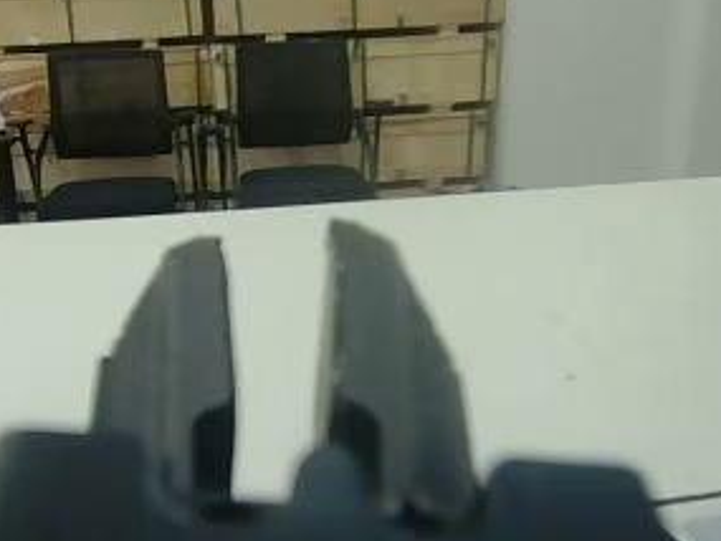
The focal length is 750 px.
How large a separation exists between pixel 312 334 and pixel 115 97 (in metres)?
2.406

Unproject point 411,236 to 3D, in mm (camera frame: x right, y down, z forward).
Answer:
(40, -28, 624)

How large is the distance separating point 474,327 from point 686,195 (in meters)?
0.376

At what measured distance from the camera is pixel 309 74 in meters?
2.778

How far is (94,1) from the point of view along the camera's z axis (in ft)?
8.943

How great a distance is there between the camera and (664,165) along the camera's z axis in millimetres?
2974

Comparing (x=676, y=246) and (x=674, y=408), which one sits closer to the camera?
(x=674, y=408)

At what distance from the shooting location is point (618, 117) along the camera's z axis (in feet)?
9.636

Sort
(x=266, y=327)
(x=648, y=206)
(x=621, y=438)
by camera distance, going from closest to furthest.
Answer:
(x=621, y=438), (x=266, y=327), (x=648, y=206)

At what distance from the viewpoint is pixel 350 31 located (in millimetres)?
2897

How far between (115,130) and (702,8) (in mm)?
2073

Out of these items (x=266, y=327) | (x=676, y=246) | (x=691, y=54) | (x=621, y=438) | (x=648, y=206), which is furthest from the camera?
(x=691, y=54)

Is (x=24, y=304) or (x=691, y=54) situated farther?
(x=691, y=54)

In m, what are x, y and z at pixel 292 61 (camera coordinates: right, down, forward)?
(-0.252, -0.761, 2.754)

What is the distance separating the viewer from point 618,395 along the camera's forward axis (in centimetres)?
34.9

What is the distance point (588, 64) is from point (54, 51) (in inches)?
77.34

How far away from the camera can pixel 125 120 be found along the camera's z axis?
8.533 ft

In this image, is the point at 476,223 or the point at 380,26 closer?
the point at 476,223

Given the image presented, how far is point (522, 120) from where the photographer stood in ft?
9.766

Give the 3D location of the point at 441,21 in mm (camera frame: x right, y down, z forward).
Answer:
(298, -939, 2932)

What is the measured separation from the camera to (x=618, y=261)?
545 millimetres

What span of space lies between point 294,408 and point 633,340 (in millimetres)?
191

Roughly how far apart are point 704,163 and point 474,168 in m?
0.819
